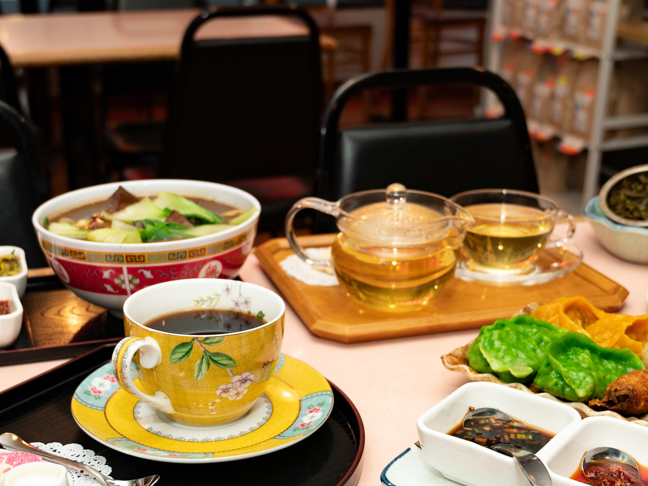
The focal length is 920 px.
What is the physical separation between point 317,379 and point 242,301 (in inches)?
3.8

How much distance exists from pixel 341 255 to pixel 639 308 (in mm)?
348

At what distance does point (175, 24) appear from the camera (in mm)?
3159

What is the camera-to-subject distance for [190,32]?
2.19 meters

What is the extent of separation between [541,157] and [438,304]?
2782 mm

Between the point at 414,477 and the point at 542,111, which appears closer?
the point at 414,477

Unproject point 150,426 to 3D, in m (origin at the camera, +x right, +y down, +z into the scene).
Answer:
(-0.14, 0.15, 0.74)

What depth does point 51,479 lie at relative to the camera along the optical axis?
0.62 metres

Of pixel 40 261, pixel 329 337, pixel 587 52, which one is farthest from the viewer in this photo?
pixel 587 52

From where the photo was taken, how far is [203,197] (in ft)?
3.65

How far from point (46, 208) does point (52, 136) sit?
4057mm

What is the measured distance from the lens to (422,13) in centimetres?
537

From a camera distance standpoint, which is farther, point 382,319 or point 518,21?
point 518,21

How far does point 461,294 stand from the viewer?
1.05m

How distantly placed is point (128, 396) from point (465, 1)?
5.44 metres

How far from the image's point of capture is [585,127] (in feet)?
10.7

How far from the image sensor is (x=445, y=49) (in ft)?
19.2

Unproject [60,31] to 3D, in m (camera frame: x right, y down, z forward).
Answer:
(-0.86, -0.69, 3.05)

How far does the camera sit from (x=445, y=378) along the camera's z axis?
0.89 m

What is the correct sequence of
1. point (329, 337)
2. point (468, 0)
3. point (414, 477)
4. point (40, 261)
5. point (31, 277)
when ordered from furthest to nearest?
point (468, 0) > point (40, 261) > point (31, 277) > point (329, 337) > point (414, 477)

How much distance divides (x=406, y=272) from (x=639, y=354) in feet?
0.82

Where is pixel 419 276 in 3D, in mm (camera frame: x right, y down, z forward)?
(102, 35, 978)

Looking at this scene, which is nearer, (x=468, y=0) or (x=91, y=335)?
(x=91, y=335)
